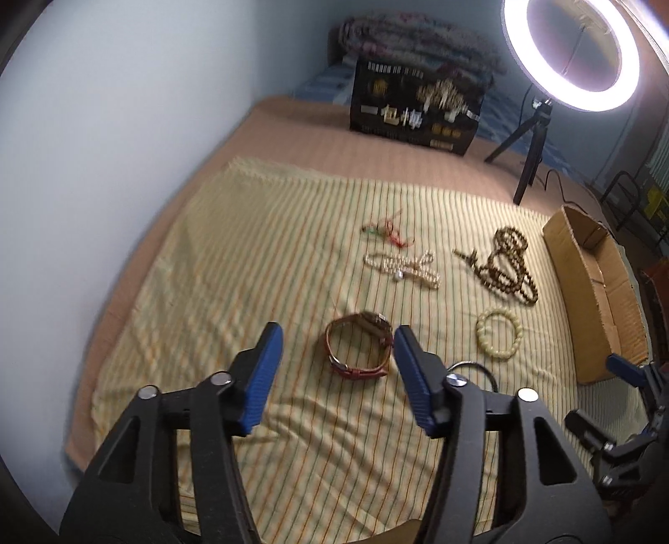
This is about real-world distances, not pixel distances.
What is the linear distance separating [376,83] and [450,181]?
0.209 metres

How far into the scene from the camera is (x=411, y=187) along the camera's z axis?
337mm

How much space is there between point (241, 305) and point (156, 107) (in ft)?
0.913

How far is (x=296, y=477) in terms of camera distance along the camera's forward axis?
0.475 ft

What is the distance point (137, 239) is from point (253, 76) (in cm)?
40.6

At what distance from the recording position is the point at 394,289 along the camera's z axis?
248mm

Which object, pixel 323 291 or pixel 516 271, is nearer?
pixel 323 291

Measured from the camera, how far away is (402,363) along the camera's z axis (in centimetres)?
9.3

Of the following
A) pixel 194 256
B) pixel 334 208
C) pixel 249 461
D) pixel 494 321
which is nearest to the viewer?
pixel 249 461

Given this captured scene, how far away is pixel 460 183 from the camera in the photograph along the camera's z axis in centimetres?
36.9

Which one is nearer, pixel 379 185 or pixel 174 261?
pixel 174 261

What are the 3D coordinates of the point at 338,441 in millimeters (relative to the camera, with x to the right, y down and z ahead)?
(3, 138, 166)

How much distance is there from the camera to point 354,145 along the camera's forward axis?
40.3cm

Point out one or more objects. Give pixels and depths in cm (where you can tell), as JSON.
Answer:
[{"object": "striped yellow cloth", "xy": [234, 268], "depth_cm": 24.8}, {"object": "black printed box", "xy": [413, 109], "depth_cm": 37.7}, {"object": "red-strapped watch", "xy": [359, 350], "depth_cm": 21.2}, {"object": "wall", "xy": [104, 125]}, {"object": "tripod", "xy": [570, 55]}]

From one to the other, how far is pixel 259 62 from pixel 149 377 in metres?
0.590

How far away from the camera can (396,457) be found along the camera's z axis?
0.524 ft

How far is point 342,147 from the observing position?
15.58 inches

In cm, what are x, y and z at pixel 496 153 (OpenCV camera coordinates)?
(32.5, -22.4, 41.3)
